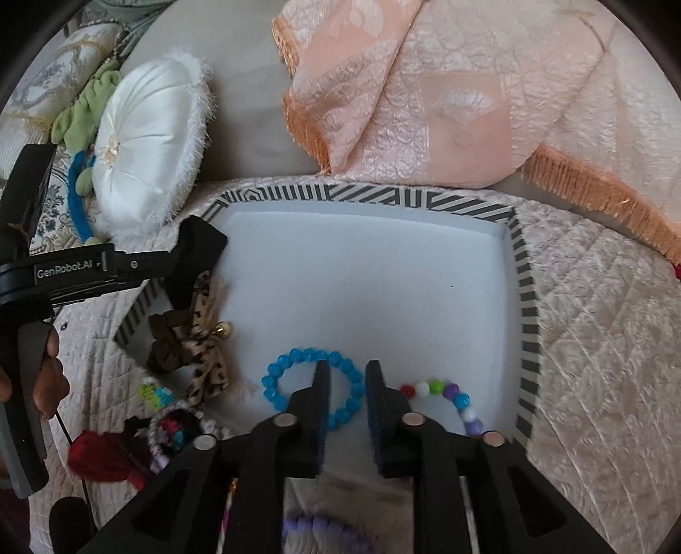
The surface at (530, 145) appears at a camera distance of 183 millimeters.
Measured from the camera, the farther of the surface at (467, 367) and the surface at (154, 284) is the surface at (154, 284).
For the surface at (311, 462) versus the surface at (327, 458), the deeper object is the surface at (327, 458).
